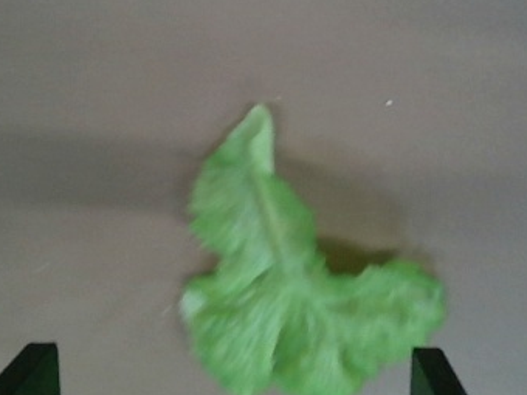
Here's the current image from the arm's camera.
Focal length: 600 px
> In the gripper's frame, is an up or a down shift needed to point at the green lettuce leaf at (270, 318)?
down
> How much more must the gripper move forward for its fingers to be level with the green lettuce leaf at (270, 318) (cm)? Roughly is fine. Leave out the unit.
12
